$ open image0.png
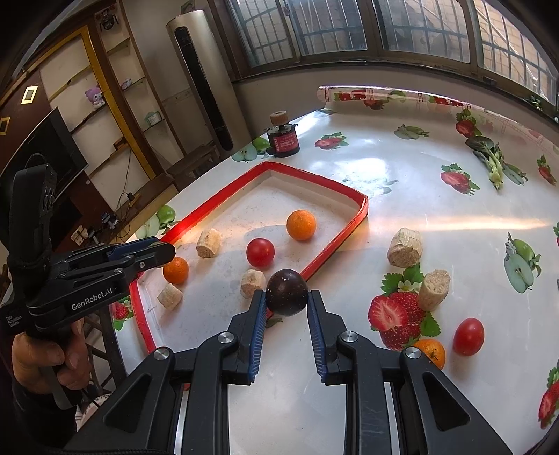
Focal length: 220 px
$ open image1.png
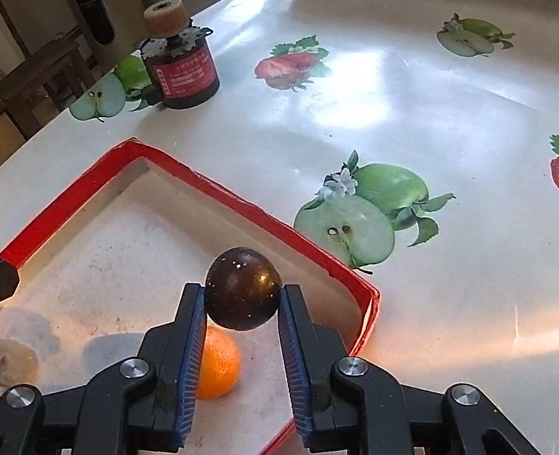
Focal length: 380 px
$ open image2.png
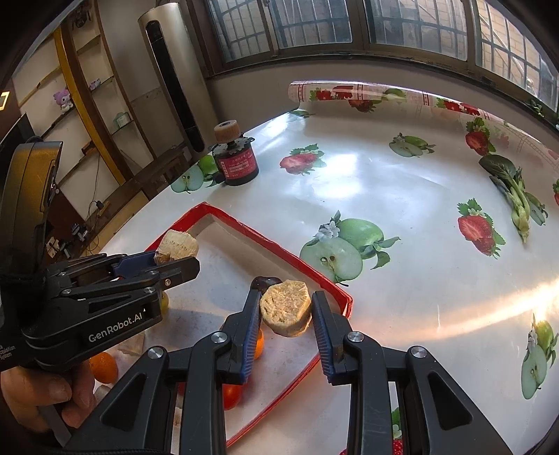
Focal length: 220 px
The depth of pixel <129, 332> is 3.0 inches.
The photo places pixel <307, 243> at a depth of 8.4 inches.
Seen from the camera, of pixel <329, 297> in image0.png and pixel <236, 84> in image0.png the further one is pixel <236, 84> in image0.png.
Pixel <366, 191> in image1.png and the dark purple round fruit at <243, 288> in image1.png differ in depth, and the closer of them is the dark purple round fruit at <243, 288> in image1.png.
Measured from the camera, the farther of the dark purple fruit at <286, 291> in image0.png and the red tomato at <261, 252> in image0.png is the red tomato.
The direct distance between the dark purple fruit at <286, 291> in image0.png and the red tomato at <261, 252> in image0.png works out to 4.5 inches.
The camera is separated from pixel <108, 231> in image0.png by 53.7 inches.
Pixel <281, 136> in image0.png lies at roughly 15.1 inches from the camera.
